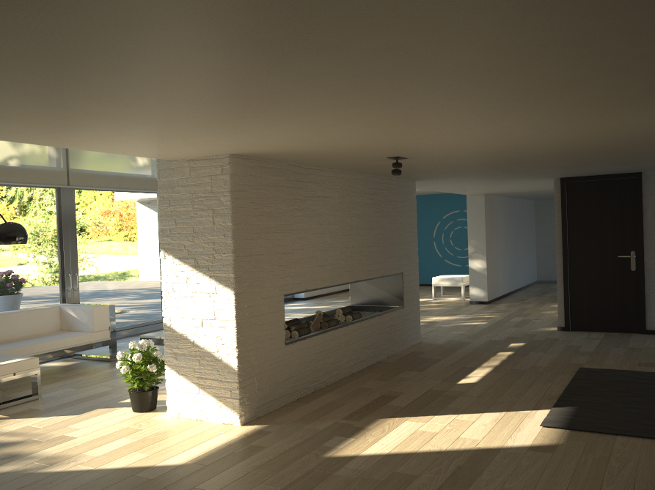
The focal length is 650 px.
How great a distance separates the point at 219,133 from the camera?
3695 millimetres

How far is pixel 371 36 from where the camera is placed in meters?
1.98

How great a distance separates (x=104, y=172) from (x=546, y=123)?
6.57m

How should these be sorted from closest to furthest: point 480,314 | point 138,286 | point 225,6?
point 225,6 < point 138,286 < point 480,314

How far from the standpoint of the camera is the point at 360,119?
3412mm

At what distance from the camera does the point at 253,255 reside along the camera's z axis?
15.9ft

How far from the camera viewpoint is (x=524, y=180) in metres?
8.55

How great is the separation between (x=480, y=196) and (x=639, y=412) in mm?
7217

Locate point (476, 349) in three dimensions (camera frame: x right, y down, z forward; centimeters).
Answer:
(166, 117, 729)

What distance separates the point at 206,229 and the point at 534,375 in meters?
3.29

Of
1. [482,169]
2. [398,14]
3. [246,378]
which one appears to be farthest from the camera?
[482,169]

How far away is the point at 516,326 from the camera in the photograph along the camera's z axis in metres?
8.91

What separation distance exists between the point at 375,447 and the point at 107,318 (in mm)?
4198

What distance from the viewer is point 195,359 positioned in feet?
15.8

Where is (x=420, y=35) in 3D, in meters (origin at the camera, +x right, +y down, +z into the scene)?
(0.28, -0.64, 1.99)

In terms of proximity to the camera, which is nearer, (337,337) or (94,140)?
(94,140)

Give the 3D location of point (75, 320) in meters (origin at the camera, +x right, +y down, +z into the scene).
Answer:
(-2.81, 0.84, 7.18)

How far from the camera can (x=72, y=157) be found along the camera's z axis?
832cm

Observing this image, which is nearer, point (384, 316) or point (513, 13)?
point (513, 13)

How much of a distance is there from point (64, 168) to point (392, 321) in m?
4.56

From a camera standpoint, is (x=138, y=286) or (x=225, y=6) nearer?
(x=225, y=6)

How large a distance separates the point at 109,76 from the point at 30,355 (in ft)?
16.0

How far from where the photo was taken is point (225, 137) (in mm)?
3839
